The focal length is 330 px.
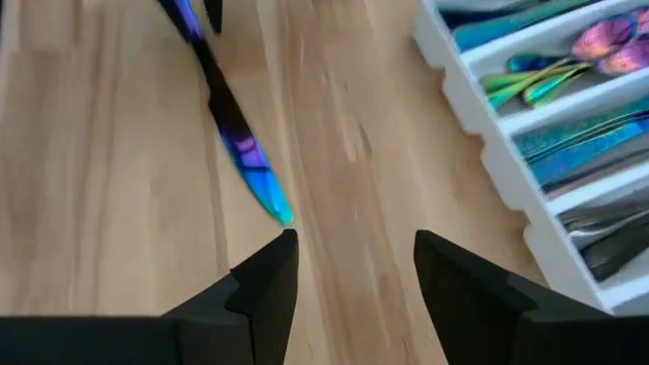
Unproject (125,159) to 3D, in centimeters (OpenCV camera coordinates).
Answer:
(-13.1, -1.5, 21.8)

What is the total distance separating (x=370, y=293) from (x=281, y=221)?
0.071 metres

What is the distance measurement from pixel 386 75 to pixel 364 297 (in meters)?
0.163

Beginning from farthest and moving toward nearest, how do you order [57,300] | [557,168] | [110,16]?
[110,16] → [557,168] → [57,300]

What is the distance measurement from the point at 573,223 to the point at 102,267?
294 millimetres

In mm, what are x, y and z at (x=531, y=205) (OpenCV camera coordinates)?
(120, 13, 193)

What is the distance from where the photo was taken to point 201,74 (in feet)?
0.798

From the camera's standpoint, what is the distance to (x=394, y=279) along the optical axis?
20.8 centimetres

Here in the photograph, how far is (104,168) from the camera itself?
215mm

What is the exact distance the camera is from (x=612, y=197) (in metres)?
0.218

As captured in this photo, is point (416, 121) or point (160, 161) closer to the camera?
point (160, 161)

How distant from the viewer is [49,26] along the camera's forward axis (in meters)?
0.245

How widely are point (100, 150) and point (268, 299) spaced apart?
0.683 feet

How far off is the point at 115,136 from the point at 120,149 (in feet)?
0.036

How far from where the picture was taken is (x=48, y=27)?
24.5 cm

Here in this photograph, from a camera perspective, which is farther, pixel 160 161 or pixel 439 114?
pixel 439 114

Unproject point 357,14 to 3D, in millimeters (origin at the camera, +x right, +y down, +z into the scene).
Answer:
(27, -137, 273)

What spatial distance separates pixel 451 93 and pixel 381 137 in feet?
0.199

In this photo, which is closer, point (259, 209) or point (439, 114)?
point (259, 209)

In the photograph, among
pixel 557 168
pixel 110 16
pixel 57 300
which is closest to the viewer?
pixel 57 300

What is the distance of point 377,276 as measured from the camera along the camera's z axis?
208 mm

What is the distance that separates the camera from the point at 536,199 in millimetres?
186

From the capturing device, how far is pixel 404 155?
0.236m
